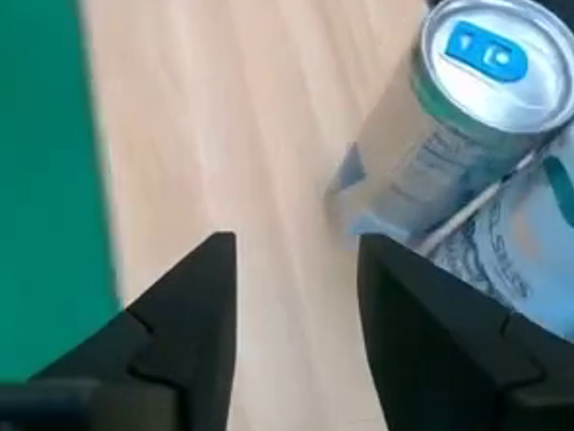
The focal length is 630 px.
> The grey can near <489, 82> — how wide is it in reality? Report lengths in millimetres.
The grey can near <489, 82>: about 48 mm.
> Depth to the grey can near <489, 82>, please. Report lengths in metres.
I'd say 0.185 m.
